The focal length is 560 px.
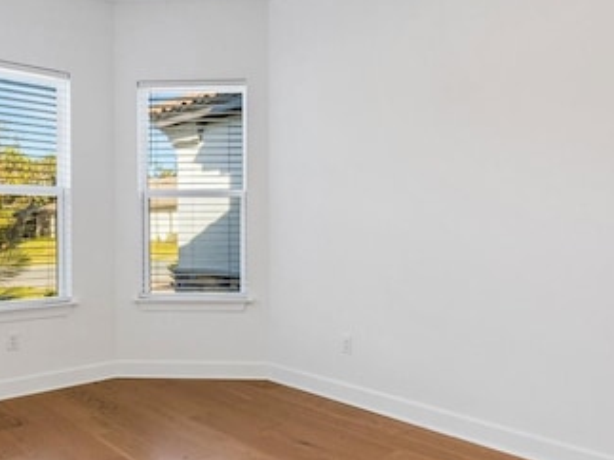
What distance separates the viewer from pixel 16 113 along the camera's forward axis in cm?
365

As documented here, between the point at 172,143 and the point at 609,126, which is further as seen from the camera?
the point at 172,143

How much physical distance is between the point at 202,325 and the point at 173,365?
1.20 ft

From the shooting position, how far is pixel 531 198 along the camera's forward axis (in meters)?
2.86

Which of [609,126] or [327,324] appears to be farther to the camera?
[327,324]

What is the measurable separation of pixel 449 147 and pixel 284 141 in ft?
4.27

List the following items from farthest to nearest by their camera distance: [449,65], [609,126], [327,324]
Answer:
[327,324]
[449,65]
[609,126]

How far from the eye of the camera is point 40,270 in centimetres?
379

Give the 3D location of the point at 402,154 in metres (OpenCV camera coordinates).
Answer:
(0.55, -0.45, 3.38)

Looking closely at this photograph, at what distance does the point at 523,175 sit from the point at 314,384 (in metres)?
1.92

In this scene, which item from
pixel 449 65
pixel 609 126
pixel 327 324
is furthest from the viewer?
pixel 327 324

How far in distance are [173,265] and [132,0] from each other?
1.99 metres

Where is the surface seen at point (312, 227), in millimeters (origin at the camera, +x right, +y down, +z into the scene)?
(23, -21, 3867)

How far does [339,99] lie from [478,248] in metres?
1.34

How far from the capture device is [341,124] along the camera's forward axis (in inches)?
145

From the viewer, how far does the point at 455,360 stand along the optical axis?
315cm

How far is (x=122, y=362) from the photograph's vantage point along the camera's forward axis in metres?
4.07

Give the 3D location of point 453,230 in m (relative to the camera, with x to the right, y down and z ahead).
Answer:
(0.79, 0.00, 3.15)

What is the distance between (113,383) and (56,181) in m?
1.50

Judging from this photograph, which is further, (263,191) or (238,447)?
(263,191)

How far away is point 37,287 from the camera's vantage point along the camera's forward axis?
3769 mm

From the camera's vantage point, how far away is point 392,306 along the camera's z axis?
3.43m

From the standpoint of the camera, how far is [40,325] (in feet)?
12.2
